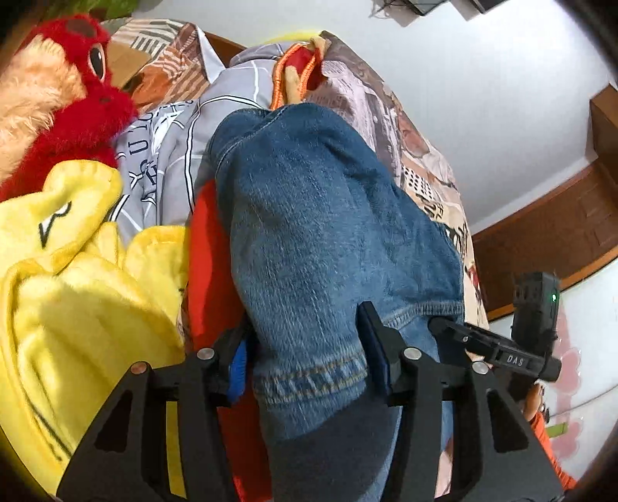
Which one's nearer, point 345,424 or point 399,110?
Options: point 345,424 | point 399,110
point 345,424
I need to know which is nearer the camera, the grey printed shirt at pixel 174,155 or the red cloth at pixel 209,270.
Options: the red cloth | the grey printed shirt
the red cloth
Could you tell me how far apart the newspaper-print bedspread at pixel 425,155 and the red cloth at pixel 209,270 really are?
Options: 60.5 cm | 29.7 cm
60.5 cm
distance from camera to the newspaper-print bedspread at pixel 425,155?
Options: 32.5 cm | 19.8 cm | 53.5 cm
53.5 cm
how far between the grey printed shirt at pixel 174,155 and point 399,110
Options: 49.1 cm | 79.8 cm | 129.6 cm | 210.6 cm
49.1 cm
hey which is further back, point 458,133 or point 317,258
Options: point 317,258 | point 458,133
point 458,133
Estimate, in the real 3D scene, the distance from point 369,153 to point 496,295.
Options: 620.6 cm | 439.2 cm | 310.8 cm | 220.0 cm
220.0 cm
